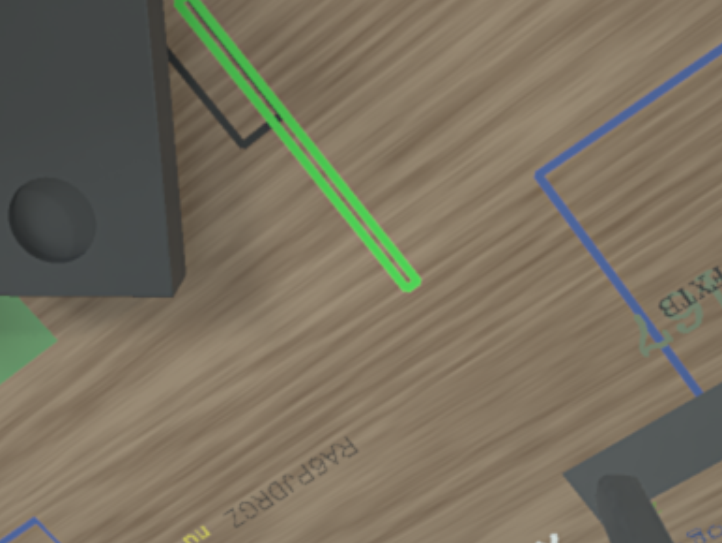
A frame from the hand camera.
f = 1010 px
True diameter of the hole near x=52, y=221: 0.025 m
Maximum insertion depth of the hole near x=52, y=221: 0.004 m
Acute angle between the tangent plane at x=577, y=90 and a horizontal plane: 0 deg
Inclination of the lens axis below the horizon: 69 deg
